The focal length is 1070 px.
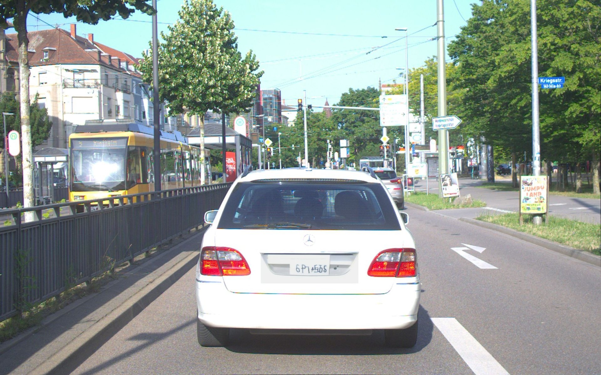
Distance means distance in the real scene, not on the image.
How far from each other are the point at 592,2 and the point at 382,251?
37847mm

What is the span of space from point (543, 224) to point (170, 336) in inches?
655

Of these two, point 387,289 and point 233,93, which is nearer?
point 387,289

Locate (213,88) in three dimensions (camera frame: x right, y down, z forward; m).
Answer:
(-2.28, -2.52, 28.69)

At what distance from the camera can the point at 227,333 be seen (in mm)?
7541

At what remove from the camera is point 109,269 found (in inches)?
455

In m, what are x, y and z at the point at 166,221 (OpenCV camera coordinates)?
(-2.12, 0.60, 17.21)

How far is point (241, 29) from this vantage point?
2961 centimetres

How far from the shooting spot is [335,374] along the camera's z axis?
25.8 feet

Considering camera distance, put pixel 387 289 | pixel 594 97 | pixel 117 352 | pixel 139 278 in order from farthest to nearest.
pixel 594 97
pixel 139 278
pixel 117 352
pixel 387 289

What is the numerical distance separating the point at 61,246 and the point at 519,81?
38603mm

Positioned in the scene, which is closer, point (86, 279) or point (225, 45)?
point (86, 279)

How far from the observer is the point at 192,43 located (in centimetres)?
2892

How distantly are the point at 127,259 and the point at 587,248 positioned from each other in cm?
807

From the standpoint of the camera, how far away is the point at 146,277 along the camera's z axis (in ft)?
43.4

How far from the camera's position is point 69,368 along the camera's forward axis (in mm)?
7527

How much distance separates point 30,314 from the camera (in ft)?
28.8

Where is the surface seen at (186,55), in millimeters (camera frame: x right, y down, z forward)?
(-3064, -3483, 29226)

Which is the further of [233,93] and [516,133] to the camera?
[516,133]

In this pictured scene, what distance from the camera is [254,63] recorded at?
98.2ft

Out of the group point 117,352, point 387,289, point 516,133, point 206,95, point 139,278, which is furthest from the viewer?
point 516,133

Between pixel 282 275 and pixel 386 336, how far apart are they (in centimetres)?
85

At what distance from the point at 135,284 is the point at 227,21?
17.9 metres
